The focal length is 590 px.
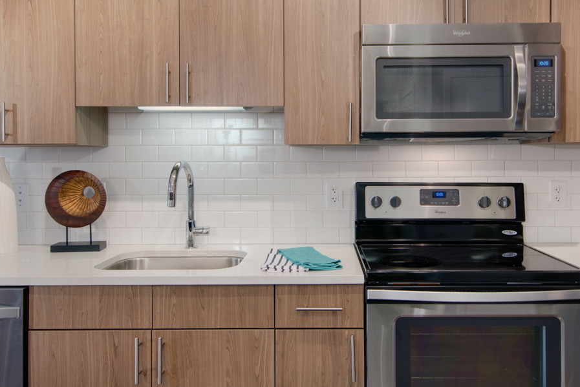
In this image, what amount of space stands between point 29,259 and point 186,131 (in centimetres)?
81

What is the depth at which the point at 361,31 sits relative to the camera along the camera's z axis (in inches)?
89.5

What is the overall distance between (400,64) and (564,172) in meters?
0.95

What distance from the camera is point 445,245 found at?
8.32 feet

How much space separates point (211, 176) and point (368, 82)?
0.85 m

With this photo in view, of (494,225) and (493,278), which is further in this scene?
(494,225)

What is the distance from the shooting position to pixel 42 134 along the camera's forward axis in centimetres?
240

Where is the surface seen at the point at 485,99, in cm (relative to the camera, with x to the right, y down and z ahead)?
(77, -37, 224)

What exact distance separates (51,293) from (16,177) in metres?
0.87

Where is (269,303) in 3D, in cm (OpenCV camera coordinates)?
(-6, 37, 204)

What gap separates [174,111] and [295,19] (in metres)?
0.71

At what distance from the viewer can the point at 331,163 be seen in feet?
8.60

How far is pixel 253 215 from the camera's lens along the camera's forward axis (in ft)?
8.72

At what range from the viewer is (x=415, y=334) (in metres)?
1.99

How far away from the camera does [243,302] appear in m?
2.05

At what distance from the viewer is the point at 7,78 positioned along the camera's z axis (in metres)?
2.38

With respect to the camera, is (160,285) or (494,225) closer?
(160,285)

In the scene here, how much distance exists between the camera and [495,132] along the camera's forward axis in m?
2.24

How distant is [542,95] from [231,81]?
1.21m

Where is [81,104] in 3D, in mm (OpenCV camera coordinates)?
(-823, -361, 2382)
